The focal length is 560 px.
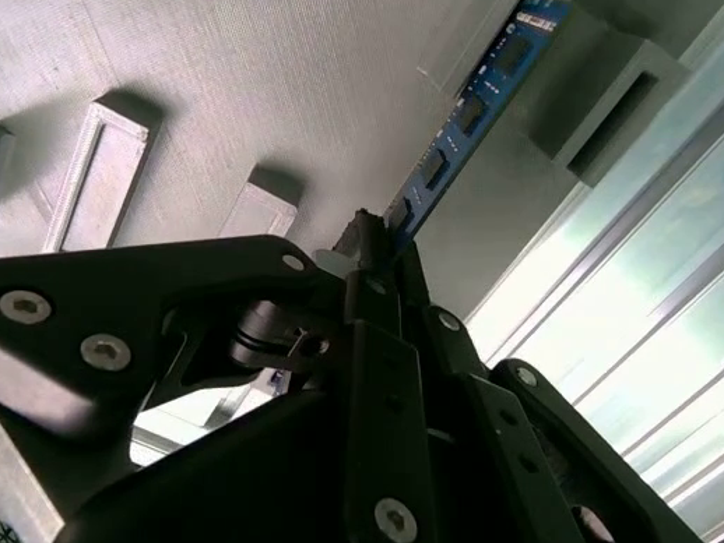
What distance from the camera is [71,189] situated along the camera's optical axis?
0.522ft

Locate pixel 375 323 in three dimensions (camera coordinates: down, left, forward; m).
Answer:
(0.010, -0.003, 0.109)

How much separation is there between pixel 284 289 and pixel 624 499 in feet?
0.237

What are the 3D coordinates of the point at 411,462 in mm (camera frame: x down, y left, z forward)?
(27, -7, 76)

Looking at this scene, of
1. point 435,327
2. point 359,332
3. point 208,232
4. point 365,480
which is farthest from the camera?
point 208,232

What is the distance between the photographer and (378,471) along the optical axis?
0.072m

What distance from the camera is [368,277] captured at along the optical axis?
0.414ft

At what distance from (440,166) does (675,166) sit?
0.088 m

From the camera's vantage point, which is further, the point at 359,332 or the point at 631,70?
the point at 631,70

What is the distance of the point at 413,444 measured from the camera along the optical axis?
0.262 feet

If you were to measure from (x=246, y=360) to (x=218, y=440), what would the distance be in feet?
0.120

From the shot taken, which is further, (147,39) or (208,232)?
(208,232)

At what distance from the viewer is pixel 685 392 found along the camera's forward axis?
226 millimetres

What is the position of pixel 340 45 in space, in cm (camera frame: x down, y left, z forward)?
(-6.2, 0.6, 15.3)

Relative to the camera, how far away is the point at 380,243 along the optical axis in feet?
0.491

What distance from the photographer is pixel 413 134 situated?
165 millimetres

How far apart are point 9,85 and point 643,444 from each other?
27.0cm

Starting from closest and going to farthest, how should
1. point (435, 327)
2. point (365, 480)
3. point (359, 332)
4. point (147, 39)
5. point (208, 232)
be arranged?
point (365, 480)
point (359, 332)
point (435, 327)
point (147, 39)
point (208, 232)

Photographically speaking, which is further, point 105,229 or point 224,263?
point 105,229

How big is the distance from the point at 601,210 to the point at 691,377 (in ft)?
0.290

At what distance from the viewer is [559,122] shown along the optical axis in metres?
0.156

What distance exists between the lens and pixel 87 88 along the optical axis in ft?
0.511
